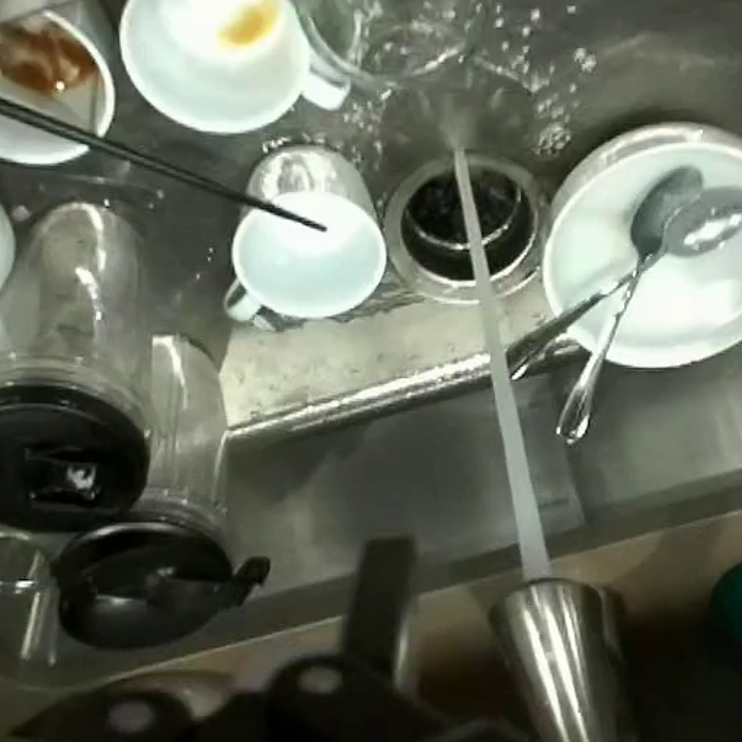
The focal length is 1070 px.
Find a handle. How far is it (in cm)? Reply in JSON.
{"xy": [572, 422], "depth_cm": 69.0}
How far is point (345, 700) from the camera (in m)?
0.114
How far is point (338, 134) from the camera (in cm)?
61.0
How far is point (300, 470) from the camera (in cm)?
75.6
